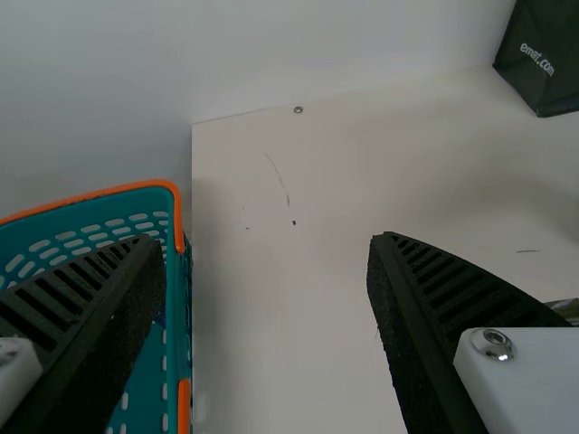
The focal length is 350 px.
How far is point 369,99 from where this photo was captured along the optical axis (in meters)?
0.539

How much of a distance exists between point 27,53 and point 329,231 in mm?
441

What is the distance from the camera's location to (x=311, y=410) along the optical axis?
317 millimetres

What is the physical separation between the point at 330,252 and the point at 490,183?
8.50 inches

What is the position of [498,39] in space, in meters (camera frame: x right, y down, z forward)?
(0.309, -0.256, 0.518)

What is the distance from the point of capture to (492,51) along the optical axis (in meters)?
0.534

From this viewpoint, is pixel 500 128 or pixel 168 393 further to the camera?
pixel 500 128

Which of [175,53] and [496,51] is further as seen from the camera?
[496,51]

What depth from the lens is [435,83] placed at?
540 mm

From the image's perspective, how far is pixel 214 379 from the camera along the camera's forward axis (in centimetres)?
34.2

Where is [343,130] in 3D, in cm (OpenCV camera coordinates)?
(7.7, -11.7, 50.9)

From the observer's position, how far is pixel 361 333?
1.145 feet

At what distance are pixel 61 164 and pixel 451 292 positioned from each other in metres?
0.663

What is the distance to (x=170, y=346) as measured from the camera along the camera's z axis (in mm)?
299

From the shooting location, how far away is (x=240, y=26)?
45.4cm

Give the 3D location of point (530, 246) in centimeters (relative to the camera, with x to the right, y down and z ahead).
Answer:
(25.9, 3.7, 37.6)

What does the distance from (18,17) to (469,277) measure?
54.1 centimetres

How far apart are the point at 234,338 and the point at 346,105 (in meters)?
0.370

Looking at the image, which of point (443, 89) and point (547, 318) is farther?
point (443, 89)

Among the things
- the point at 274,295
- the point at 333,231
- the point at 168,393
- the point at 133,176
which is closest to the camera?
the point at 168,393

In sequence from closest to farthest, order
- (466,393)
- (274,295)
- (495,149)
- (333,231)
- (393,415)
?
1. (466,393)
2. (393,415)
3. (274,295)
4. (333,231)
5. (495,149)

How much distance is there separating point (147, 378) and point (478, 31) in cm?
68.0

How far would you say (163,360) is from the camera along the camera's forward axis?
1.626 feet
